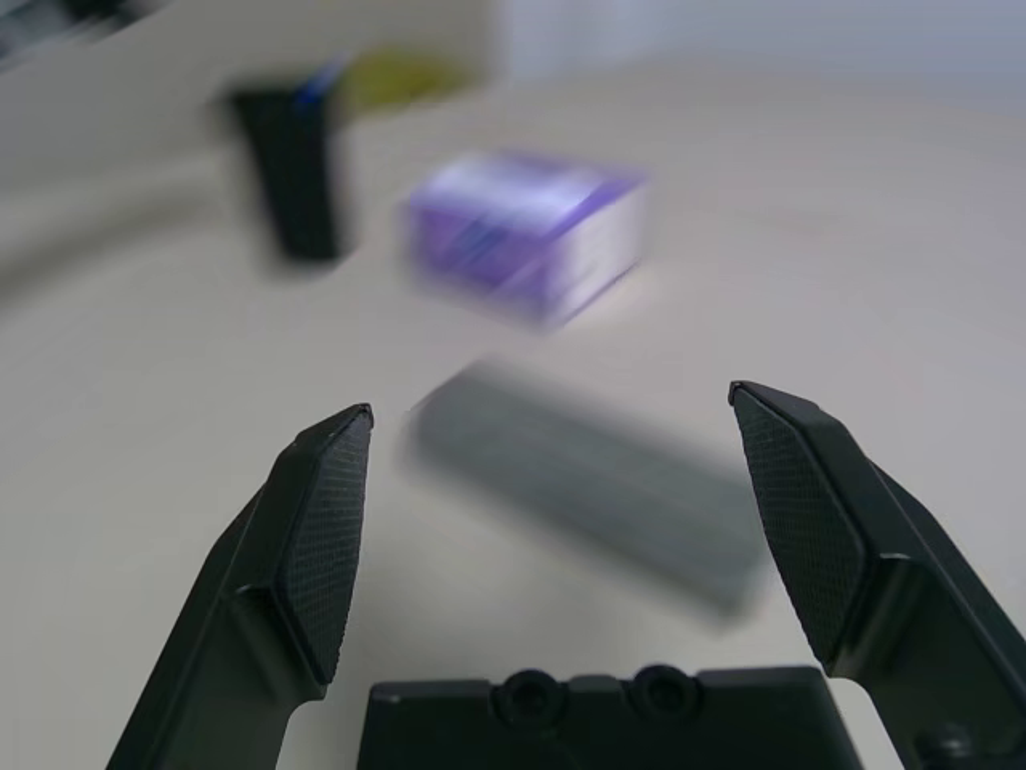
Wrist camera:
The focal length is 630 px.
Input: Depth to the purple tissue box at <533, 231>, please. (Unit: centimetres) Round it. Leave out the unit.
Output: 36
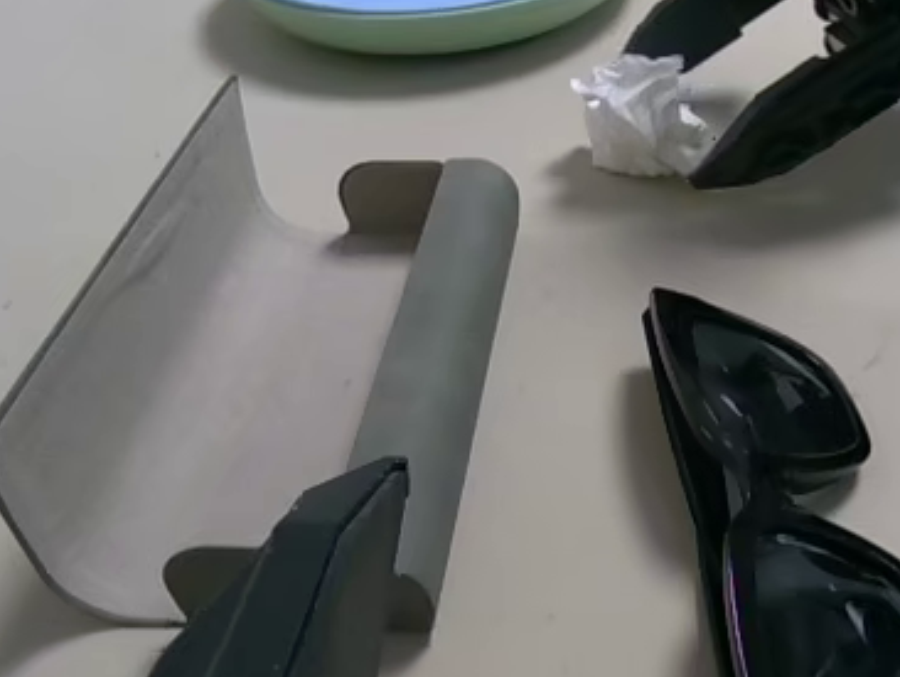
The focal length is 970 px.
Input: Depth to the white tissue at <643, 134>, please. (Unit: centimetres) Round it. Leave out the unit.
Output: 33
